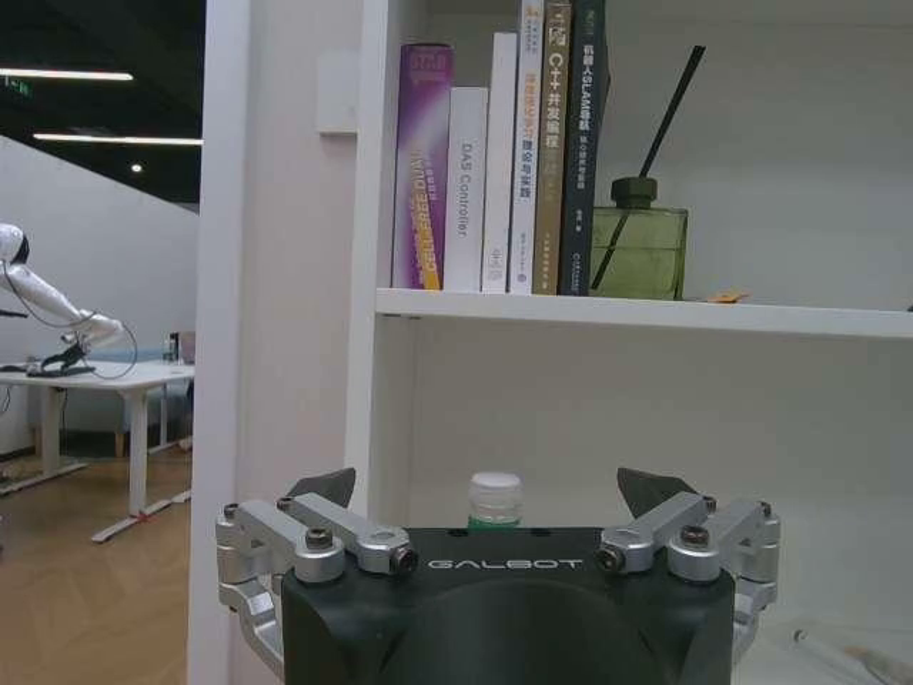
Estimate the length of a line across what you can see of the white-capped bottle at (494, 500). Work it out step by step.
True size: about 4.1 cm
Edge pixels: (470, 500), (522, 500)
Apparent size = 522 - 470 = 52 px
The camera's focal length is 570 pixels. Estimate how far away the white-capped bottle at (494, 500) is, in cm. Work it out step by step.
Depth = focal length * true size / apparent size = 570 * 4.1 / 52 = 44.9 cm
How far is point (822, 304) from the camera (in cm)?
61.6
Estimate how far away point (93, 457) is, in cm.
368.1
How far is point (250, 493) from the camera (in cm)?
67.4
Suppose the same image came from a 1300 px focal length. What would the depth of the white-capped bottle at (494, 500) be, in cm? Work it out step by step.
Depth = focal length * true size / apparent size = 1300 * 4.1 / 52 = 102.5 cm
